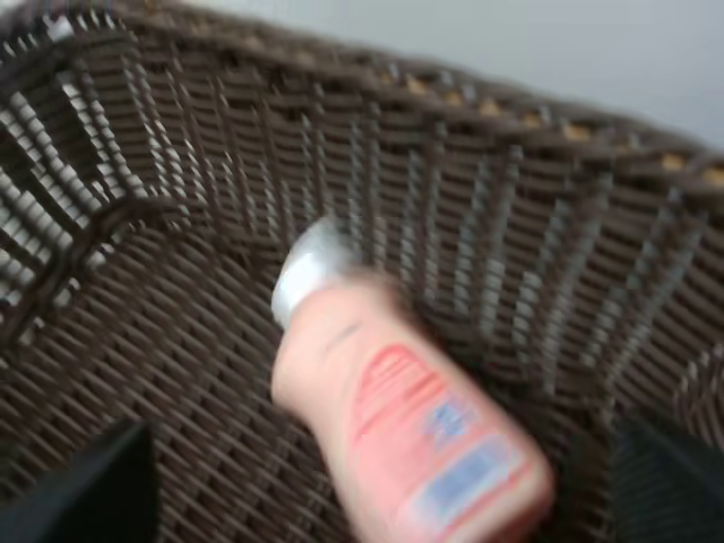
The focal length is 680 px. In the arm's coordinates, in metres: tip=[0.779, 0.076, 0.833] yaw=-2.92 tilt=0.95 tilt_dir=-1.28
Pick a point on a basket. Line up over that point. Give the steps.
Basket: at (177, 138)
Going straight down, the gripper lands at: (404, 529)
Error right in the picture ≈ -0.085 m
Error up in the picture ≈ 0.152 m
Picture right, in the arm's axes = (cos(yaw), sin(yaw)) = (cos(-2.92), sin(-2.92)) = (-0.976, -0.220)
Picture up, in the arm's axes = (-sin(yaw), cos(yaw)) = (0.220, -0.976)
Move = error right × picture right + error up × picture up = -0.085 × (-0.976, -0.220) + 0.152 × (0.220, -0.976) = (0.116, -0.130) m
Target = tip + move = (0.779, 0.076) + (0.116, -0.130) = (0.895, -0.054) m
Distance to move = √(0.116² + (-0.130)²) = 0.174 m
Already lined up (within 0.02 m)? 0.174 ≥ 0.02, so no
